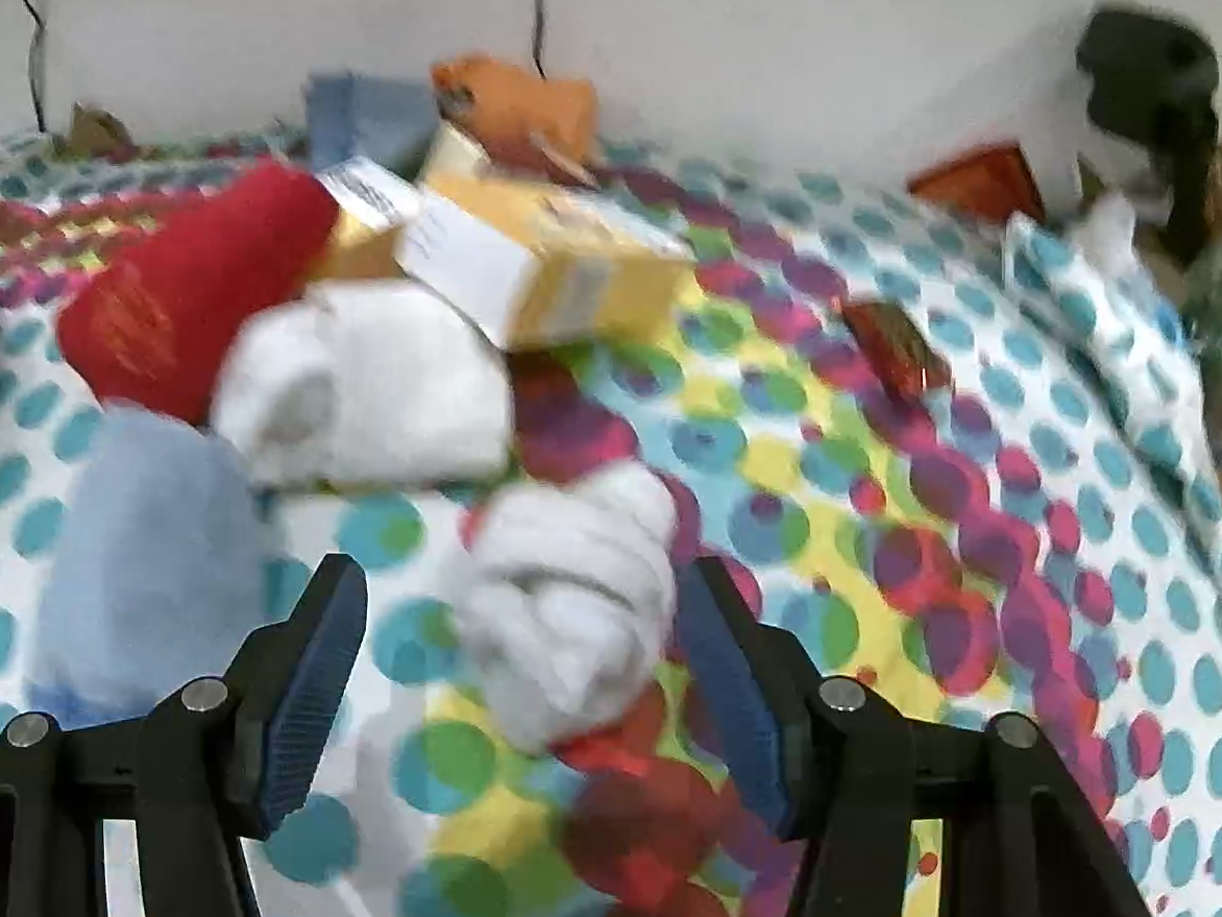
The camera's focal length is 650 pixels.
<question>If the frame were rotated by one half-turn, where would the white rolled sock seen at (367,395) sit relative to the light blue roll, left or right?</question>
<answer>Left</answer>
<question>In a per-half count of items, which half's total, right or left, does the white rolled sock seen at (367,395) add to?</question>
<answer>Left</answer>
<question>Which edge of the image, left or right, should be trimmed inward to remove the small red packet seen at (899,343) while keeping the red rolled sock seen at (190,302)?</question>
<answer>Right</answer>
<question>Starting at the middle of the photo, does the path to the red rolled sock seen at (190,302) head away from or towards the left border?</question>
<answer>Towards</answer>
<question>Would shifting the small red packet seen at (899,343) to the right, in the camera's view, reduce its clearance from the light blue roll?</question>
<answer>No</answer>
